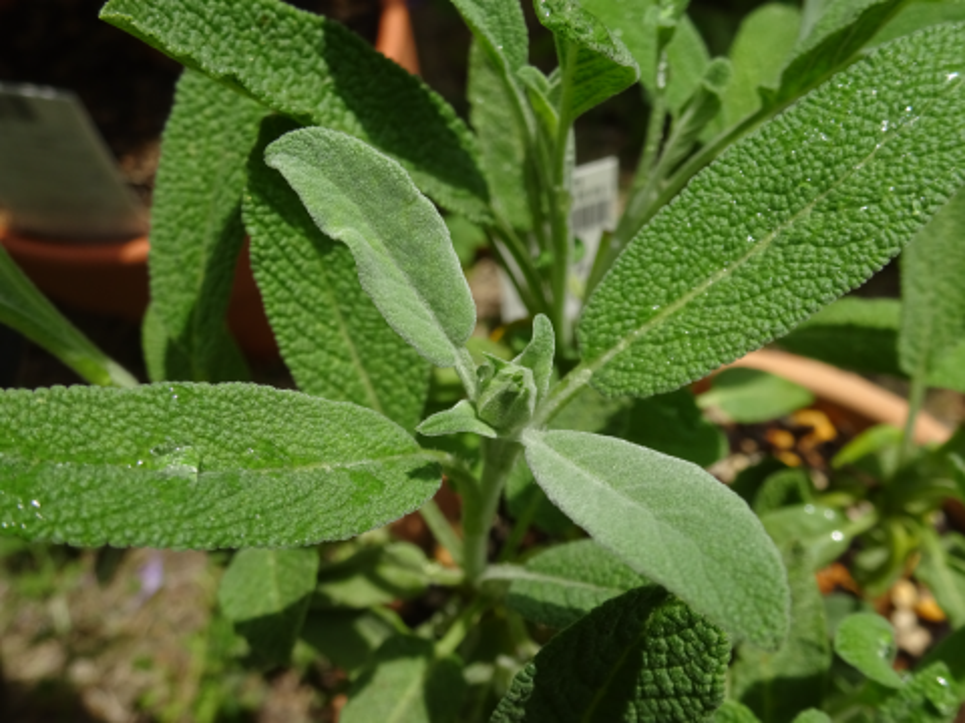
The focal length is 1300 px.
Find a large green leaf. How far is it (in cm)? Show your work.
Location: (324, 302)
Endpoints: (252, 153), (405, 426)
Size in the image = √((405 - 252)² + (426 - 153)²) = 313 px
True size ≈ 4.8 cm
Depth = focal length · true size / size in the image = 1300 · 4.8 / 313 = 19.9 cm
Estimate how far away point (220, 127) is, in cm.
21.0
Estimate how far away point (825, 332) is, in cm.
24.9
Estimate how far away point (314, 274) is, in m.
0.20
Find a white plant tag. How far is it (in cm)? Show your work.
Location: (584, 227)
Endpoints: (523, 318), (618, 161)
Size in the image = √((618 - 523)² + (318 - 161)²) = 184 px
True size ≈ 4.2 cm
Depth = focal length · true size / size in the image = 1300 · 4.2 / 184 = 29.7 cm
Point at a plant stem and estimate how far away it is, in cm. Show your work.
Location: (485, 505)
Endpoints: (467, 579), (501, 440)
Size in the image = √((501 - 467)² + (579 - 440)²) = 143 px
True size ≈ 2.2 cm
Depth = focal length · true size / size in the image = 1300 · 2.2 / 143 = 20.0 cm
